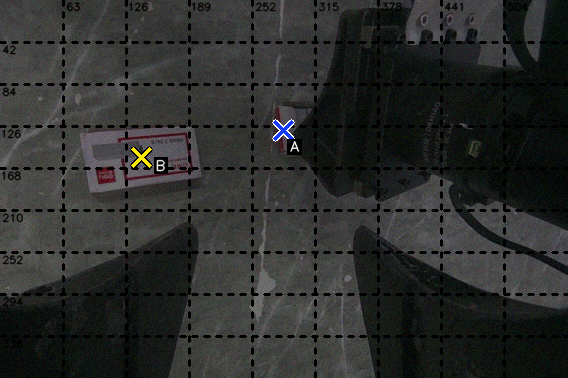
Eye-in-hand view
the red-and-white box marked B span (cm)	6.8
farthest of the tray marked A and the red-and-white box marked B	tray
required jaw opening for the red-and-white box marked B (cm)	3.7
